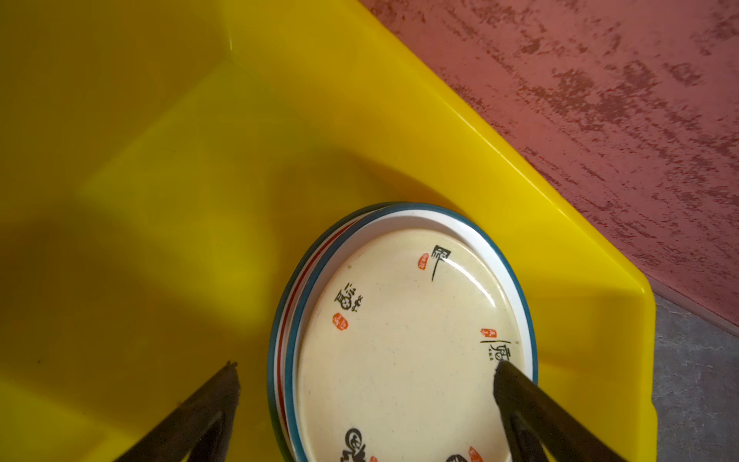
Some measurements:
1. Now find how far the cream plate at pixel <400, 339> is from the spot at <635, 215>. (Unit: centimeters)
31.8 cm
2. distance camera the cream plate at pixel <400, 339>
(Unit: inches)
6.6 in
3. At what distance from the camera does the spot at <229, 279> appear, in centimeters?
17.2 cm
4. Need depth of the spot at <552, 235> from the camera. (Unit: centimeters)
18.7 cm
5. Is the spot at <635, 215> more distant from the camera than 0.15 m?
yes
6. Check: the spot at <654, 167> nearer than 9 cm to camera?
no
